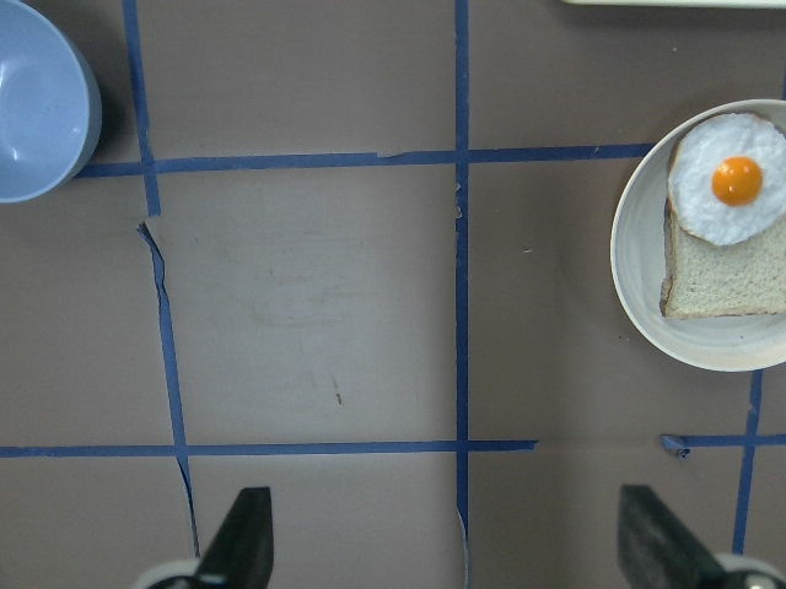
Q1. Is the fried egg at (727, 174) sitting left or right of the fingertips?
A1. right

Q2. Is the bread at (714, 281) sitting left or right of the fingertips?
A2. right

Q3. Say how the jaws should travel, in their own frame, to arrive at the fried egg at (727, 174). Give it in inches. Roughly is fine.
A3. right 9; up 5; forward 10

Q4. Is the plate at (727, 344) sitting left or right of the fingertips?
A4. right

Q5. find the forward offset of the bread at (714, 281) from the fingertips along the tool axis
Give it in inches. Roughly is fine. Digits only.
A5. 11

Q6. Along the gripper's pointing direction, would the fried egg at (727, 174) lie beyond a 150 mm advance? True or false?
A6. true

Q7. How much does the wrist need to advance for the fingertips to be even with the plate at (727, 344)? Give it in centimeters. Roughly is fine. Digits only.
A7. 29

